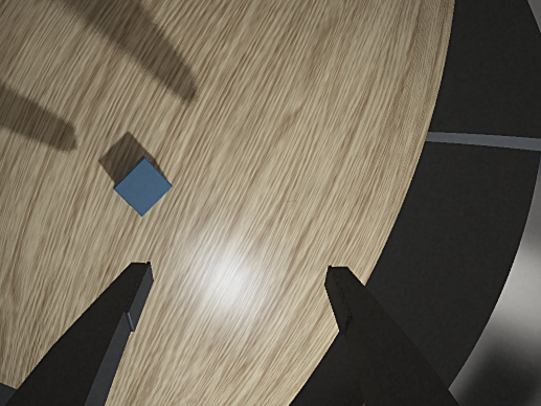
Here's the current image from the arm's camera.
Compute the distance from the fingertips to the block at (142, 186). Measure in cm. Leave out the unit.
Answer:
8.7
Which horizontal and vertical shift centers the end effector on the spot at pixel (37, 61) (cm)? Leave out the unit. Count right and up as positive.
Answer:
(-14.0, +10.6)
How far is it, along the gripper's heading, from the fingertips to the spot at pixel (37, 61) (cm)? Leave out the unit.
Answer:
7.0
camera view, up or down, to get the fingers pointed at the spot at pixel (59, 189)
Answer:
up
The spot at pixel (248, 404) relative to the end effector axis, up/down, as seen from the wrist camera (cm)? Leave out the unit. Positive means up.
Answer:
-24.2
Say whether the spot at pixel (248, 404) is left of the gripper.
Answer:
No
